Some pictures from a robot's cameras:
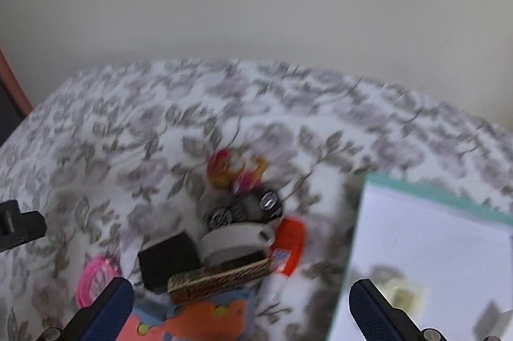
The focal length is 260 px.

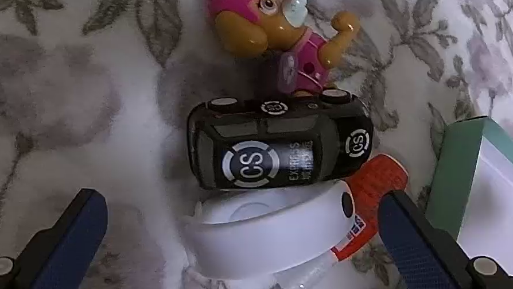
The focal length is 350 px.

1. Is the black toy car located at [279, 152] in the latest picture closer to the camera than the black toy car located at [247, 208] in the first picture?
Yes
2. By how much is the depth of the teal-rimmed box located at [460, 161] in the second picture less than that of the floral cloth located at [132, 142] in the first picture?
18.8 cm
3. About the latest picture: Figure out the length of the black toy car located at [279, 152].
Approximately 7.1 cm
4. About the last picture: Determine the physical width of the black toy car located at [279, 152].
Approximately 3.3 cm
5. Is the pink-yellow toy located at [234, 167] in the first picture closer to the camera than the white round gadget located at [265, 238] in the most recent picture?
No
